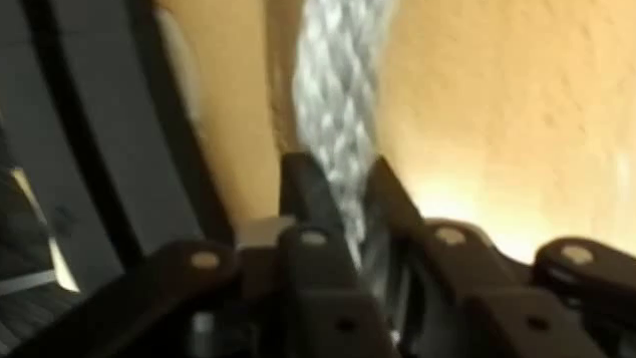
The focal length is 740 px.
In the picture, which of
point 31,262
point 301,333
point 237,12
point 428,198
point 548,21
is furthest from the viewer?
point 31,262

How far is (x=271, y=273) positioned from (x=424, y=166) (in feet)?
0.566

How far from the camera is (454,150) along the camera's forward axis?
28.4 cm

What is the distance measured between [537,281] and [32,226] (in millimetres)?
1679

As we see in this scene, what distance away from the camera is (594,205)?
27.9 cm

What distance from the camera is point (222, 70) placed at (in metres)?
0.235

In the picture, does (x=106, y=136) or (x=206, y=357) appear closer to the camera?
(x=206, y=357)

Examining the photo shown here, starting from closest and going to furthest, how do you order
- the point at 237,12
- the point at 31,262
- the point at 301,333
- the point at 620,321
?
1. the point at 301,333
2. the point at 620,321
3. the point at 237,12
4. the point at 31,262

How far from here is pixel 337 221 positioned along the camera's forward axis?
13.8 centimetres

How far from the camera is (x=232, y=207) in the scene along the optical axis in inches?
9.95

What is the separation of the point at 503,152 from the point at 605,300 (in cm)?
16.5

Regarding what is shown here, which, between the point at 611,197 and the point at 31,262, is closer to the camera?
the point at 611,197

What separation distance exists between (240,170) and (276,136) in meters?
0.018

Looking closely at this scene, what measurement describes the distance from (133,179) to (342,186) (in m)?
0.103

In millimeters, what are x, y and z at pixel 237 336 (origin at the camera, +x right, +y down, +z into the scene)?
(-13, 26, 121)

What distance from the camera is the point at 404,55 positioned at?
27.4 centimetres

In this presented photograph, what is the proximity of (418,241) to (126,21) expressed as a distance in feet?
0.419

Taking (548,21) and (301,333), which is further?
(548,21)

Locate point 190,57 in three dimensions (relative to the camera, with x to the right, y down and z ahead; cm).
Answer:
(-4.2, -4.0, 23.6)

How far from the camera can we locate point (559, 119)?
270 millimetres

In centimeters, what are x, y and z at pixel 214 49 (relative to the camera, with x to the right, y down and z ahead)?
(-3.3, -4.1, 23.3)

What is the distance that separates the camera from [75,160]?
0.242m

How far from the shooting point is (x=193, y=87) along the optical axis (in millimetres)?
240
